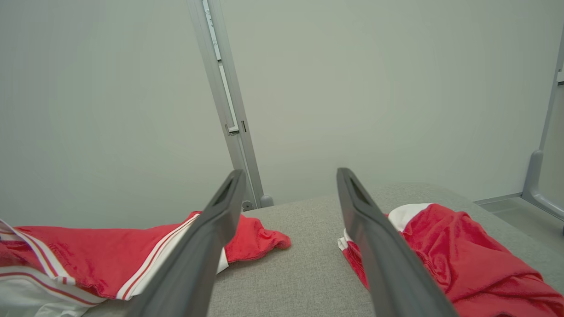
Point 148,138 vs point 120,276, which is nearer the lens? Point 120,276
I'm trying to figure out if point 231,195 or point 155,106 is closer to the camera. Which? Point 231,195
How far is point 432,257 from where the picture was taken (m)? 0.248 m
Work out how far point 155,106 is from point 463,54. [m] 0.908 m
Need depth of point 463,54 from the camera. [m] 0.639 m
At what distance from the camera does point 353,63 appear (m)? 0.643 m
